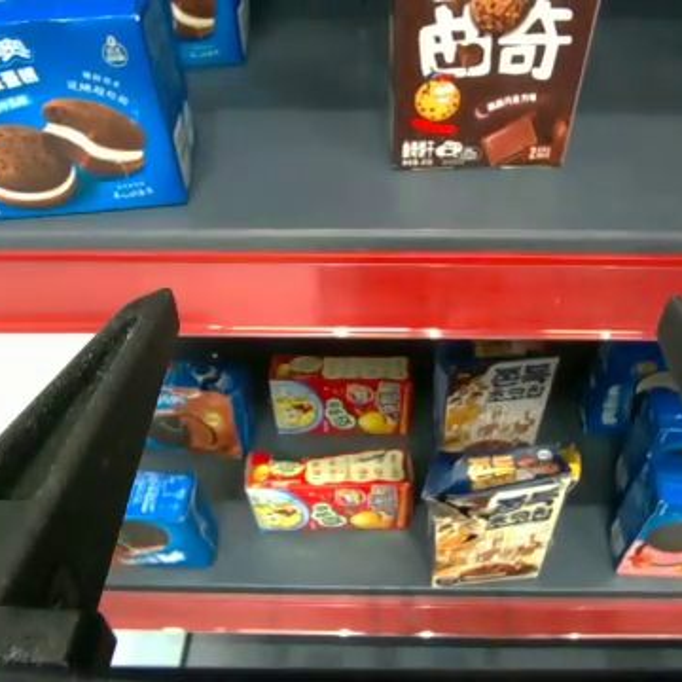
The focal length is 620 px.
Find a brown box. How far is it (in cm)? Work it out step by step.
Location: (493, 86)
Opposite edges: (393, 85), (580, 85)
Size in the image = 580 − 393 = 187 px
Real size ≈ 9.1 cm
Depth = focal length × real size ÷ size in the image = 620 × 9.1 ÷ 187 = 30.2 cm
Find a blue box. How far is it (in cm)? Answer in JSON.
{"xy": [29, 105], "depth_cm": 26.5}
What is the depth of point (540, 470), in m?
0.509
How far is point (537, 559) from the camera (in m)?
0.570
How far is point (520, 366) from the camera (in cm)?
58.3
